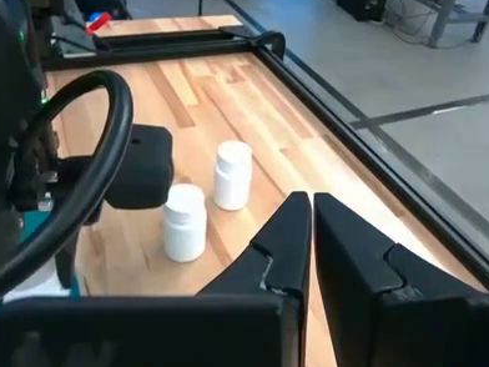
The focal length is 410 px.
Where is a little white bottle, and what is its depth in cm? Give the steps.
Pixel: (235, 152)
Endpoints: (230, 210), (235, 141)
Size in pixels = √((235 - 230)² + (210 - 141)²) = 69 px
True size ≈ 7.9 cm
Distance from the camera = focal length · true size / size in pixels = 410 · 7.9 / 69 = 46.9 cm
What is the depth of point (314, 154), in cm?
56.0
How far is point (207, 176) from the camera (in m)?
0.495
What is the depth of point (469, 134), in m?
2.351
